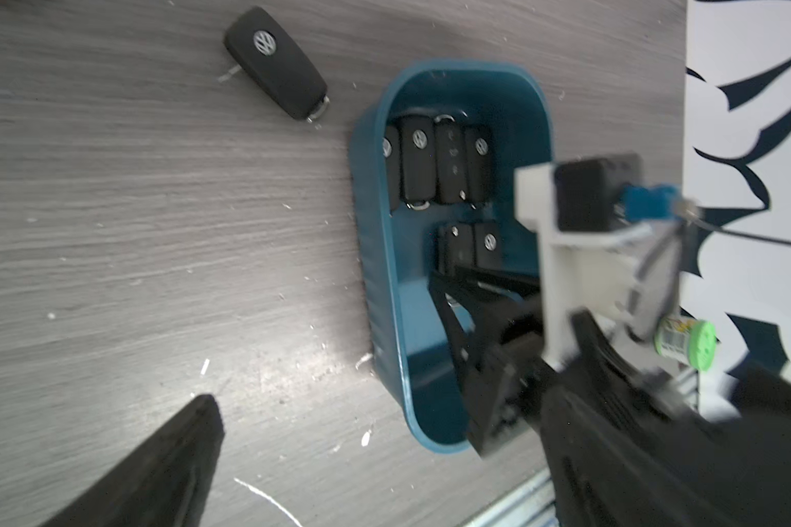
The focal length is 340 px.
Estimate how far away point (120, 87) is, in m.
0.188
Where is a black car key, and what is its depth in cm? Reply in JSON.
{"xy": [261, 45], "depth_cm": 20.6}
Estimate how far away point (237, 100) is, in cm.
21.8
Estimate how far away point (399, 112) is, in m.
0.261
